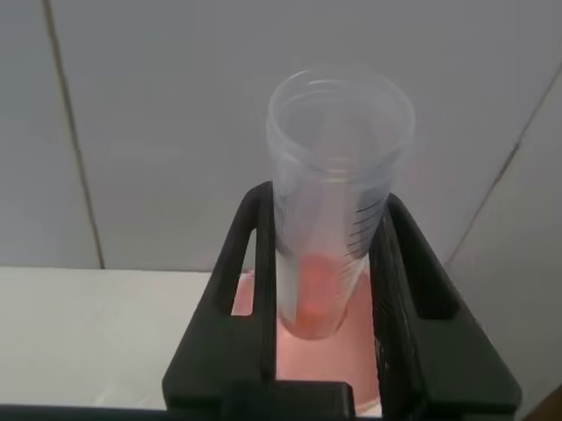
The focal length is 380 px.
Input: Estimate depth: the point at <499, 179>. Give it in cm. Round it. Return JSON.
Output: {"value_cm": 39}
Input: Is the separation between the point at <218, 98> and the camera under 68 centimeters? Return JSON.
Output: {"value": true}
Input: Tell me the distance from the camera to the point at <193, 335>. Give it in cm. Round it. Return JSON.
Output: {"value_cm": 7}
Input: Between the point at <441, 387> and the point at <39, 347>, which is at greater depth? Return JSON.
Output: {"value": "point at <39, 347>"}
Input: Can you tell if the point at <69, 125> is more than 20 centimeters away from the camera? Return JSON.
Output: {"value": true}
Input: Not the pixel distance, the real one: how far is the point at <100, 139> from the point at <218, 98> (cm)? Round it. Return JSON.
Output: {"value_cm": 11}
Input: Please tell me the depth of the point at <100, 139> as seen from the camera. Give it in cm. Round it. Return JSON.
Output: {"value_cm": 32}
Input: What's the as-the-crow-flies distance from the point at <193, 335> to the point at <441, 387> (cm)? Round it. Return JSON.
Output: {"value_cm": 5}
